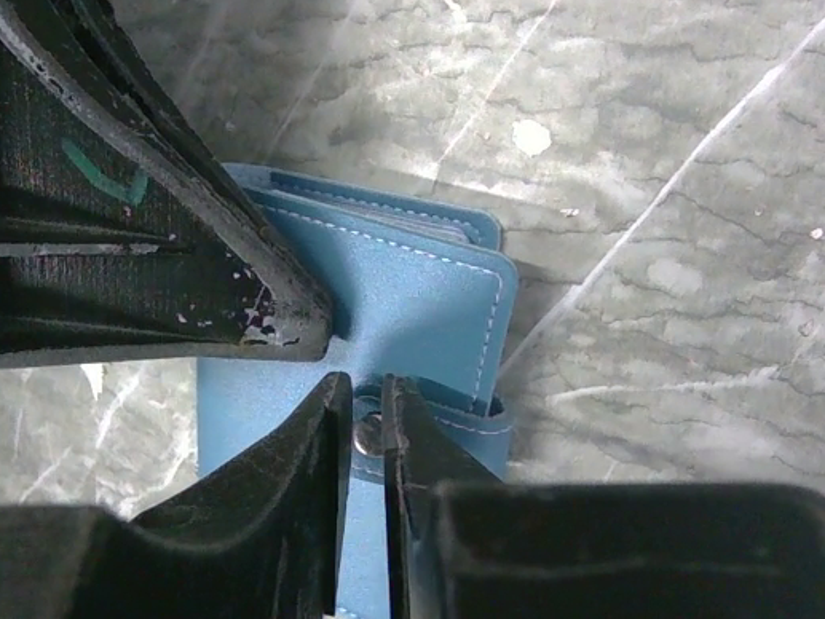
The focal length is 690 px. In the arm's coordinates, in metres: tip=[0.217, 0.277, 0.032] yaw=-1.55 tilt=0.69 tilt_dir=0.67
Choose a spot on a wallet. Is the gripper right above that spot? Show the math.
Wallet: pixel (417, 273)
Spot straight below the gripper: (381, 377)
Offset right in the image: about 0.009 m
Offset up in the image: about 0.026 m
Image right, in the arm's axes = (cos(yaw), sin(yaw)) = (cos(-1.55), sin(-1.55)) = (0.021, -1.000)
Image up, in the arm's axes = (-sin(yaw), cos(yaw)) = (1.000, 0.021)
Move = offset right * image right + offset up * image up = 0.009 * (0.021, -1.000) + 0.026 * (1.000, 0.021) = (0.026, -0.008) m
Goal = tip + move = (0.217, 0.277) + (0.026, -0.008) = (0.243, 0.269) m
Distance to move = sqrt(0.026^2 + (-0.008)^2) = 0.027 m
Lined up (within 0.02 m)? 0.027 >= 0.02, so no
